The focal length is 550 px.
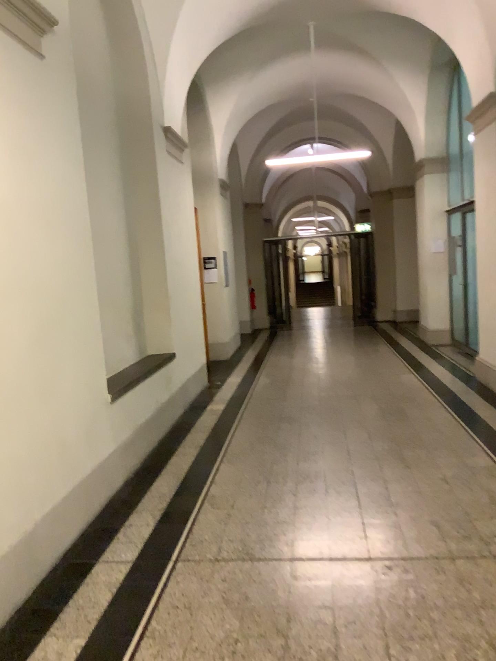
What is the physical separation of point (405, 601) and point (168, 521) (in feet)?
5.02

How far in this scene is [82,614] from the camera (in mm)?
2479

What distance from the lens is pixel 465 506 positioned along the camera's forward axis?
328 centimetres

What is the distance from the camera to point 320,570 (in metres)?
2.71

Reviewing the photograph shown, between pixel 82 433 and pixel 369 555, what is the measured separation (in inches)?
72.2

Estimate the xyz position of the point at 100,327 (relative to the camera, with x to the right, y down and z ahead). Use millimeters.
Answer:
(-1176, 38, 4414)

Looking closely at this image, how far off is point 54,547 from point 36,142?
2.19 metres

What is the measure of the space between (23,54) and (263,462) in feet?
10.3

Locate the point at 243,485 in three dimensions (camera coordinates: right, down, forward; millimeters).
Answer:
(-28, 1135, 3836)

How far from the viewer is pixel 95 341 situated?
3.73m

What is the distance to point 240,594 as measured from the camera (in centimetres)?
257

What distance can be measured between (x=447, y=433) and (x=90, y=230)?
3.38 meters

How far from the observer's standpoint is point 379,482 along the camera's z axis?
3709mm

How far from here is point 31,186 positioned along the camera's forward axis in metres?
2.90

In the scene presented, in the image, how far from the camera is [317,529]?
313cm

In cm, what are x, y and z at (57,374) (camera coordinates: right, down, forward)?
(-108, 29, 310)

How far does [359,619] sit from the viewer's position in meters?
2.33

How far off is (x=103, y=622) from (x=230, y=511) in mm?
1173
